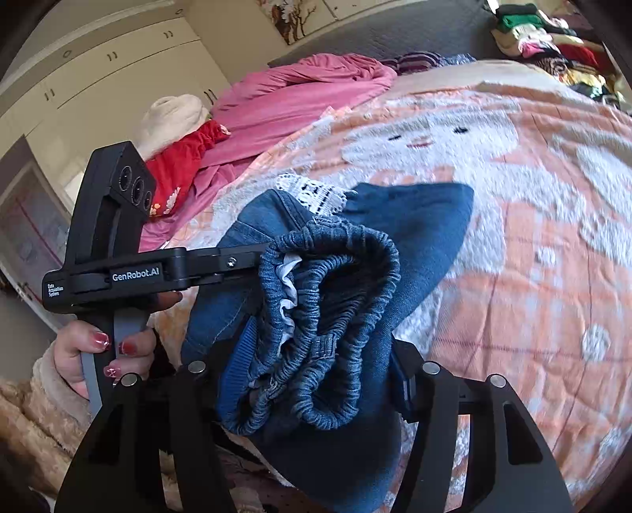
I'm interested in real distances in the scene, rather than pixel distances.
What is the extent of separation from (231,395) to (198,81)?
315.8 cm

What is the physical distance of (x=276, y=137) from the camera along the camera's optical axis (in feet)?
2.28

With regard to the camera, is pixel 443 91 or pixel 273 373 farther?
pixel 443 91

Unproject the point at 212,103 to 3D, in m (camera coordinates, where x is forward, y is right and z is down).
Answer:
(2.204, -1.177, -1.809)

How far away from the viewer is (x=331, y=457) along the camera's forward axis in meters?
0.08

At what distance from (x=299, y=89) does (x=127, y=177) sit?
80.6 centimetres

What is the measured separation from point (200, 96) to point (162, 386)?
304.5cm

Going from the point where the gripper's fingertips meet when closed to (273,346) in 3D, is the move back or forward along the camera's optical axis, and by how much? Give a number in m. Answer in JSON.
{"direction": "back", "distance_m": 0.035}

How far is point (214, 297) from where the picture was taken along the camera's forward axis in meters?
0.16

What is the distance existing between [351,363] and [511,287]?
11.2 cm

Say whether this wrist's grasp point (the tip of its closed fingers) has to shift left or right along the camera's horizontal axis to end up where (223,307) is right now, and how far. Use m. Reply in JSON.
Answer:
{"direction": "left", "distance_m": 0.060}

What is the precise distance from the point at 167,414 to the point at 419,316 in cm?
14.1

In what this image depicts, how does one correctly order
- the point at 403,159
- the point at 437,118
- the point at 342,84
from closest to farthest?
the point at 403,159, the point at 437,118, the point at 342,84

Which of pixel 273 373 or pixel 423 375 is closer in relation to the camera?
pixel 423 375

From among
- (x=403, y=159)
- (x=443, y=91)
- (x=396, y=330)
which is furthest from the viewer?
(x=443, y=91)

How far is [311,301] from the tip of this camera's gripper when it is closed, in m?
0.04

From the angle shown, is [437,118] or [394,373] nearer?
[394,373]

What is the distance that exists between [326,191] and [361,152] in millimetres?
202

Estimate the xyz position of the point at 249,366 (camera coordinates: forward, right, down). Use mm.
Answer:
(93, -27, 45)

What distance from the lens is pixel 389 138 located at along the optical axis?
35.8 cm

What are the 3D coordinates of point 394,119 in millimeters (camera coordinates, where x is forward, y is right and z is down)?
(418, 165, -288)

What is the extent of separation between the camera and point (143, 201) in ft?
0.52

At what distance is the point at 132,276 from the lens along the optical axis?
88 millimetres

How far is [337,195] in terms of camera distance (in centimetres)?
19.5

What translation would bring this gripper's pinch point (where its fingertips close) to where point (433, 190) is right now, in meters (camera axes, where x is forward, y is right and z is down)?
(0.020, 0.082, -0.084)

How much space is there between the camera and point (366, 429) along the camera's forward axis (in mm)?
78

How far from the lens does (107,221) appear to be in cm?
10.5
